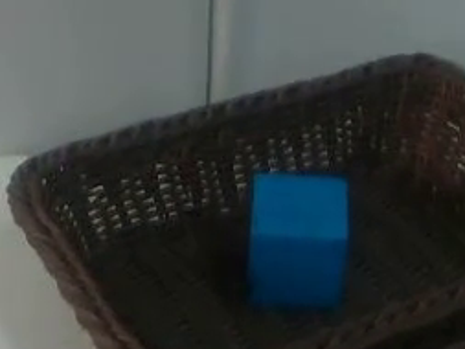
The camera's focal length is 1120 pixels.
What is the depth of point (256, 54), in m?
0.72
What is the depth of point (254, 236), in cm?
55.8
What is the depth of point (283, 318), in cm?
59.2
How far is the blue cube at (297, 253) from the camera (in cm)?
58.5
